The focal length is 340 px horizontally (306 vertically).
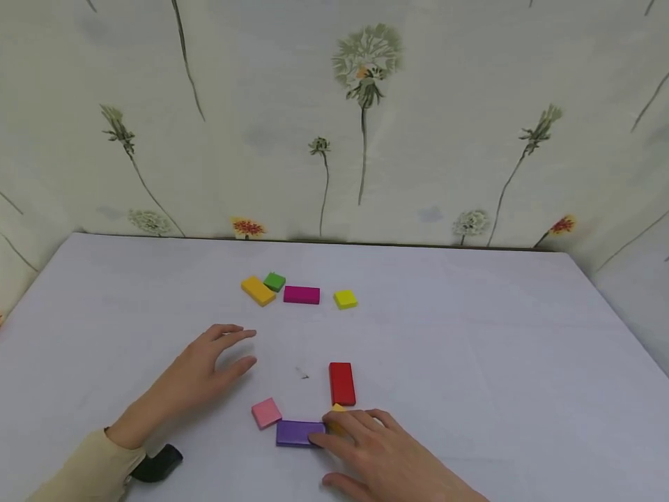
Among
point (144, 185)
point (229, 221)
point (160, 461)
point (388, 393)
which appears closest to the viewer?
point (160, 461)

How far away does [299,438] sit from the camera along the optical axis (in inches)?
16.54

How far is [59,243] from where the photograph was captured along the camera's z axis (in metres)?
0.579

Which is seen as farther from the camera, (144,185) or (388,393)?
(144,185)

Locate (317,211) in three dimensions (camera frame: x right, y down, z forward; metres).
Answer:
(-0.032, -0.080, 0.642)

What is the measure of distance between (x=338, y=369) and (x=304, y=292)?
0.498 ft

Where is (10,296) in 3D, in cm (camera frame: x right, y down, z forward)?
(-50.2, 7.8, 47.7)

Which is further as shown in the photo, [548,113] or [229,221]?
[229,221]

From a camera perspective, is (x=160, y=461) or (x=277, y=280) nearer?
(x=160, y=461)

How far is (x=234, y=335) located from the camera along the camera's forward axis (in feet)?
1.445

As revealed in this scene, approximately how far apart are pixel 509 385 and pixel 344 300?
0.261m

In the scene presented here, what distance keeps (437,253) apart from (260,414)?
1.603 ft

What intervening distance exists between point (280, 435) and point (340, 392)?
97mm

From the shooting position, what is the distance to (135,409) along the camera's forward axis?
1.159ft

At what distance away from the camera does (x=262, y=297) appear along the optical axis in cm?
56.4

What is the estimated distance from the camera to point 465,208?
66.5 cm

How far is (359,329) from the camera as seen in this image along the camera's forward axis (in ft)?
1.805

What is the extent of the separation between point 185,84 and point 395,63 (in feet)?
0.885

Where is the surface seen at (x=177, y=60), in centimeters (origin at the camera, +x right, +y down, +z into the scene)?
(-19.8, -26.5, 41.3)

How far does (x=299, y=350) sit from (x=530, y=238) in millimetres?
527

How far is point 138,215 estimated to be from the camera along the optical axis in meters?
0.598

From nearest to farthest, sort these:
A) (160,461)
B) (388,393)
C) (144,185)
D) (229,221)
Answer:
(160,461), (388,393), (144,185), (229,221)

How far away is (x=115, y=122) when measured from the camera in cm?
45.0
